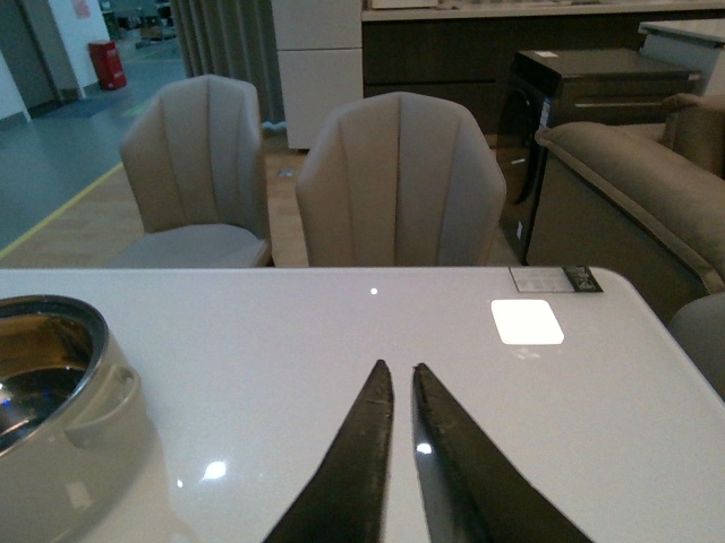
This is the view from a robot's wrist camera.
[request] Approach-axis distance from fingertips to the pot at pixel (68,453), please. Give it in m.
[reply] 0.164
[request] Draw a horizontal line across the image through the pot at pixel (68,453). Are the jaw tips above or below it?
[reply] above
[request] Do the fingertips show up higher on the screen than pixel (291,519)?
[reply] yes
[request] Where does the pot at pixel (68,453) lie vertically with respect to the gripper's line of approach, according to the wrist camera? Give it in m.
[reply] down by 0.234
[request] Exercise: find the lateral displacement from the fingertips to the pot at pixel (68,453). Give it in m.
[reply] left by 0.246
